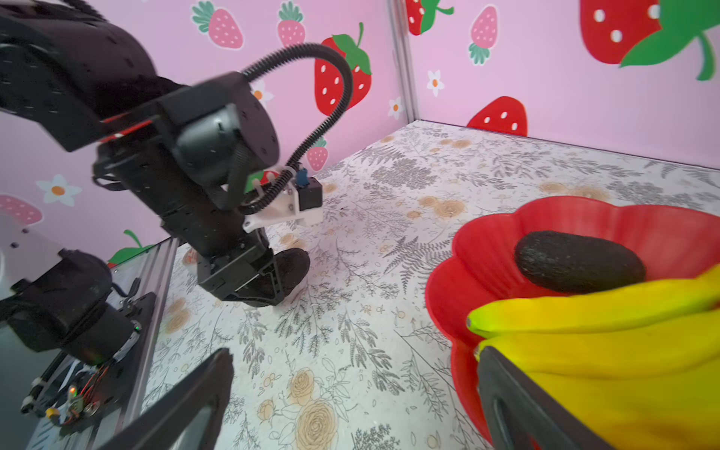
Input: Is the gripper located left or right of the avocado at (568, 263) in the camera view? Format: JSON
Output: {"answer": "left"}
Input: Hey, how would you shift the red scalloped fruit bowl at (488, 280) so it ends up where the avocado at (568, 263) is? Use the camera's left/right, up/down and forward/back. In millimetres, please. Positive means right and up and forward. Format: JSON
Output: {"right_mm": 49, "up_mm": 23, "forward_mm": -39}
